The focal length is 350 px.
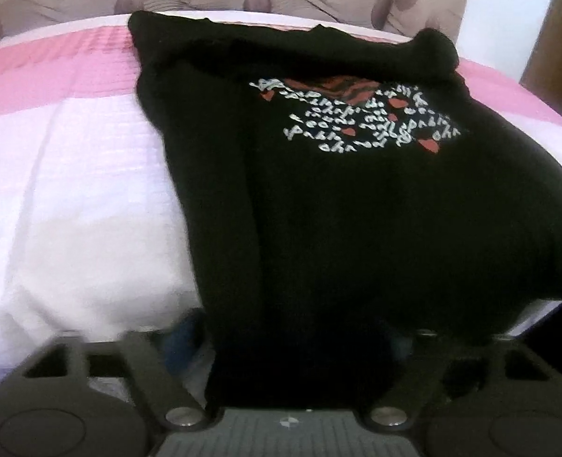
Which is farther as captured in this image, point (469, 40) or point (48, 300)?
point (469, 40)

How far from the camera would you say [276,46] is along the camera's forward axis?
1.107ft

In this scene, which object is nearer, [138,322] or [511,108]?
[138,322]

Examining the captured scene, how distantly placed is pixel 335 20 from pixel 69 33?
1.768ft

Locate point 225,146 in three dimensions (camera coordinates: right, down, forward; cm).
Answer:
(-3.7, -5.5, 22.7)

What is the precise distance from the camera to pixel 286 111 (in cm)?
28.0

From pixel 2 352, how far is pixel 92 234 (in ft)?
0.270

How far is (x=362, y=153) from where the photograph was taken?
24.8 centimetres

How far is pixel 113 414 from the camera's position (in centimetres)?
5.5

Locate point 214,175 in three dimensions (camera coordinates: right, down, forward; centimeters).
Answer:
(-4.0, -3.1, 20.4)

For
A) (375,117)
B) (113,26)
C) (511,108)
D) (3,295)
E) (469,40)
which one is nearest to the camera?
(3,295)

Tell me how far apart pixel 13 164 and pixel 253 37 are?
269 millimetres

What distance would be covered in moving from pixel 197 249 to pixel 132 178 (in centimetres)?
7.5

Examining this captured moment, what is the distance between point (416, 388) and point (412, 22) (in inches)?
33.38

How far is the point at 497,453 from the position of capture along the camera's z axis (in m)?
0.042

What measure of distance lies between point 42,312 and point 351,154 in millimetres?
218

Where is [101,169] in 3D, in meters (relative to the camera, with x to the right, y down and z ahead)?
(-0.118, -0.038, 0.206)

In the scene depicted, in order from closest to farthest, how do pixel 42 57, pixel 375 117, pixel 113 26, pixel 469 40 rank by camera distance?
pixel 375 117 < pixel 42 57 < pixel 113 26 < pixel 469 40

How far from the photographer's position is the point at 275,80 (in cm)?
32.4

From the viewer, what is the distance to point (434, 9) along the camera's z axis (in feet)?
2.222

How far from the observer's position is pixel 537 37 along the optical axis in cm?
80.5

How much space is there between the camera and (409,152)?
10.20 inches

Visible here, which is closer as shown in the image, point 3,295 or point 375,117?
point 3,295
